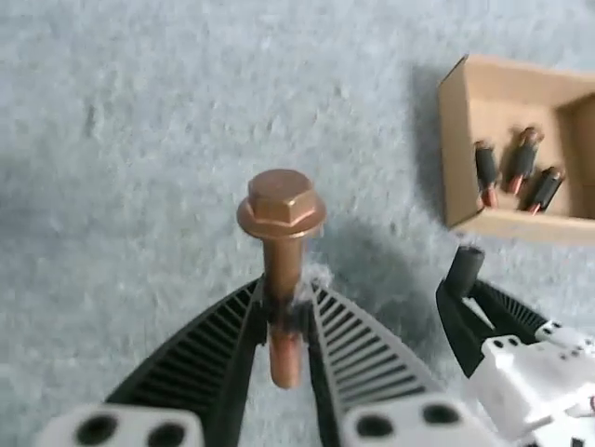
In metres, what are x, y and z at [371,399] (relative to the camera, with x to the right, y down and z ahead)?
(0.015, 0.034, 0.083)

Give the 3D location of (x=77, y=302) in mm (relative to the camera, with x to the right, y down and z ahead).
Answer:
(-156, 56, 298)

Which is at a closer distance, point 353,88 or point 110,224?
point 110,224

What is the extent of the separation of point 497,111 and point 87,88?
37.7cm

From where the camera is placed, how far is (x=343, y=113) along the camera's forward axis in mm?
384

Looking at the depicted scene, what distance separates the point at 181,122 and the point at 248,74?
7.8cm

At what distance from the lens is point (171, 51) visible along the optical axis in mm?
376

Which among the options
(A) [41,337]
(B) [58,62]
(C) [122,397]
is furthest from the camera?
(B) [58,62]

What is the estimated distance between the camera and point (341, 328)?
10.3 cm

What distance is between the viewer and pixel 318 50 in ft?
1.32

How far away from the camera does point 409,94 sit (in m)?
0.40

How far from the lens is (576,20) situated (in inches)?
18.79

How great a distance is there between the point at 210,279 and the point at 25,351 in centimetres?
13.0

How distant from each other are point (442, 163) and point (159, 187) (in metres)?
0.25

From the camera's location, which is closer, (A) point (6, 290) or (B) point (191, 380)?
(B) point (191, 380)

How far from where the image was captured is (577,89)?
397 mm

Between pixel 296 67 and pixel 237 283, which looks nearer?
pixel 237 283

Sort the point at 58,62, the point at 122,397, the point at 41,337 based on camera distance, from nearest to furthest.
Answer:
1. the point at 122,397
2. the point at 41,337
3. the point at 58,62

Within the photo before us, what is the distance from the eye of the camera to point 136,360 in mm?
292

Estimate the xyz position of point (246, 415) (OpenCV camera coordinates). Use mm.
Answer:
(-35, 133, 292)

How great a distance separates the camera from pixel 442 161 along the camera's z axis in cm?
38.4

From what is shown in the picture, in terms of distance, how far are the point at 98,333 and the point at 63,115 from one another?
0.586 feet

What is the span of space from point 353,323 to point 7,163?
329 millimetres
